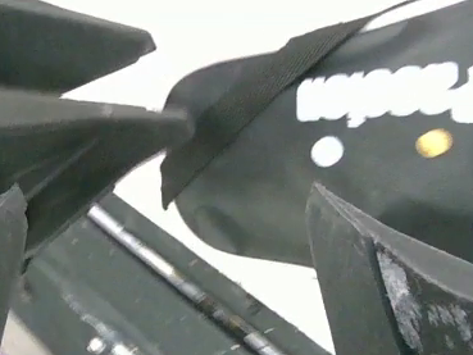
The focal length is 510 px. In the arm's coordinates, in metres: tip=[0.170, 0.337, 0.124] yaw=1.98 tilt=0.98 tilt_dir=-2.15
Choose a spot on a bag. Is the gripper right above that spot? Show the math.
Bag: pixel (436, 110)
Where the gripper would land: (287, 169)
Offset right in the image ≈ 0.056 m
Offset up in the image ≈ 0.026 m
Image right, in the arm's axes = (cos(yaw), sin(yaw)) = (cos(1.98), sin(1.98)) = (-0.398, 0.917)
Image up, in the arm's axes = (-sin(yaw), cos(yaw)) = (-0.917, -0.398)
Move = offset right × image right + offset up × image up = 0.056 × (-0.398, 0.917) + 0.026 × (-0.917, -0.398) = (-0.046, 0.041) m
Target = tip + move = (0.170, 0.337) + (-0.046, 0.041) = (0.124, 0.378) m
Length of the move = √((-0.046)² + 0.041²) = 0.062 m
Lined up (within 0.02 m)? 0.062 ≥ 0.02, so no
